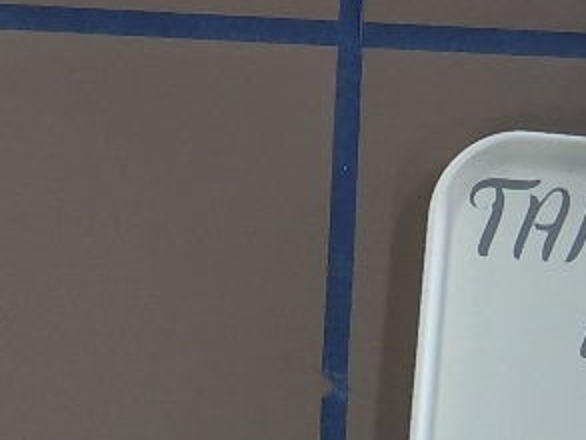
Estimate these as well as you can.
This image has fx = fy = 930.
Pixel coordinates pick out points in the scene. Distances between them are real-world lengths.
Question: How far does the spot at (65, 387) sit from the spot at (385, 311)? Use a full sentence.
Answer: The straight-line distance between the spot at (385, 311) and the spot at (65, 387) is 13 cm.

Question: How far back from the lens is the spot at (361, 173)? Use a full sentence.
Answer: The camera's distance to the spot at (361, 173) comes out to 36 cm.

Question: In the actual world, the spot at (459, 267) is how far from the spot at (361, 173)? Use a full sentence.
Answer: As the crow flies, the spot at (459, 267) to the spot at (361, 173) is 5 cm.

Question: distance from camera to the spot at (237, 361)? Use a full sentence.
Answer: The camera sees the spot at (237, 361) at a depth of 36 cm.

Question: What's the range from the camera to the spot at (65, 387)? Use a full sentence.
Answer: Measured from the camera, the spot at (65, 387) is 35 cm away.

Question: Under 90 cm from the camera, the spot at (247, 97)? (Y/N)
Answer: Y

